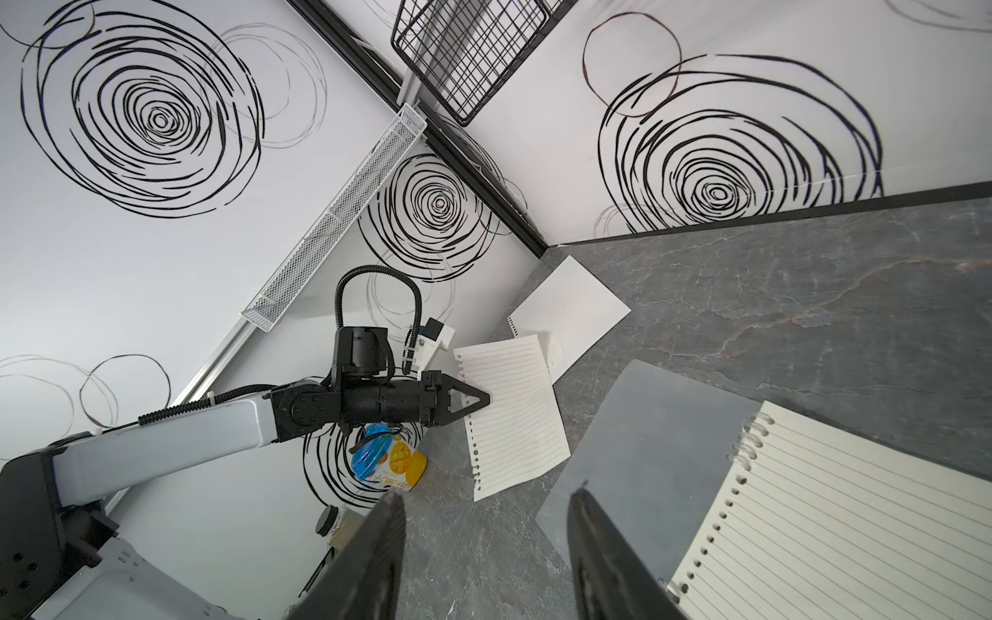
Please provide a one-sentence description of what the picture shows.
A robotic arm reaches towards a loose lined page on a dark, marbled surface beside an open spiral notebook, with white walls bearing black circular patterns behind them.
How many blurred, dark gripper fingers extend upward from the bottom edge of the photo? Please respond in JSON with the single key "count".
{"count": 2}
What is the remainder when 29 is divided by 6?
The remainder is 5.
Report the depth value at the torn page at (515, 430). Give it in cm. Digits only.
50.3
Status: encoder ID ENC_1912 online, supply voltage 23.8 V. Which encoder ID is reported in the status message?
The reported encoder ID is ENC_1912.
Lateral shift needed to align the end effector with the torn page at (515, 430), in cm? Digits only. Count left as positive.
-4.0
